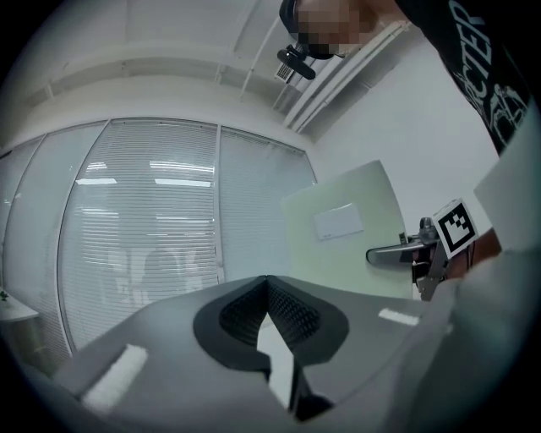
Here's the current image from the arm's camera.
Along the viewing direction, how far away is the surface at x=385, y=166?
Roughly 996mm

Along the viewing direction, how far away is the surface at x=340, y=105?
Roughly 1481mm

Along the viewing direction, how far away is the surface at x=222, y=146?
Roughly 890mm

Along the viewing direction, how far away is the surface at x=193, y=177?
Roughly 715mm

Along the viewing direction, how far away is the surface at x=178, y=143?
Roughly 718mm

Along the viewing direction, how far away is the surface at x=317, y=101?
Roughly 1302mm

